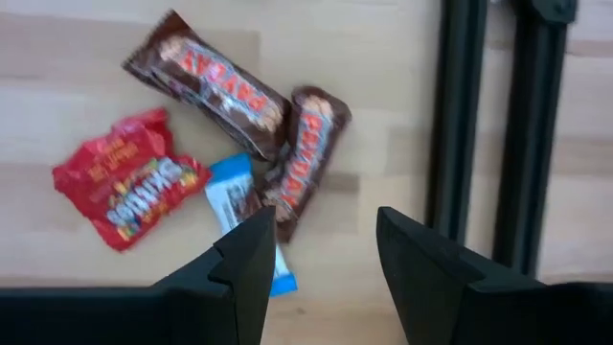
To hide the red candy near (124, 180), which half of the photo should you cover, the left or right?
left
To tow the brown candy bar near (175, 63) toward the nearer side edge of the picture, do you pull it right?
no
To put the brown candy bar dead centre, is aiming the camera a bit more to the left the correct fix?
yes
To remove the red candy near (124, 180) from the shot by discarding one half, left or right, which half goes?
left
